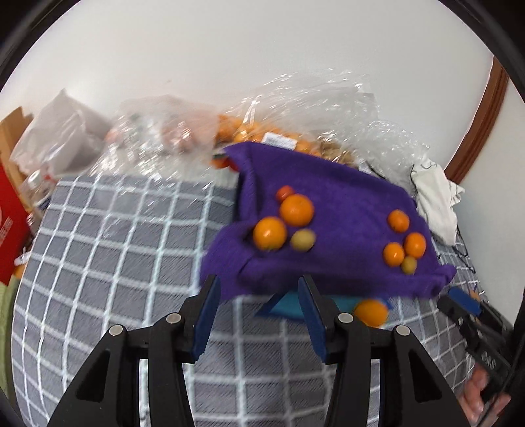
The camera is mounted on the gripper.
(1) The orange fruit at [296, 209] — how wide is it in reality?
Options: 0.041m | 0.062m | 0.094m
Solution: 0.041m
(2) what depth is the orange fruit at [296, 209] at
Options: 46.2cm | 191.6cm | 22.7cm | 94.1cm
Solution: 22.7cm
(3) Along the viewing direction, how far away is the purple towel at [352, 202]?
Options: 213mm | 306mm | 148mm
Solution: 306mm
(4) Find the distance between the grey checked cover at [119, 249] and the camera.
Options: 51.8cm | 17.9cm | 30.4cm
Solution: 17.9cm
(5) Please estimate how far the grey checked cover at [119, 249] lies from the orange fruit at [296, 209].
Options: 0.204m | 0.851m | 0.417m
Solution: 0.204m
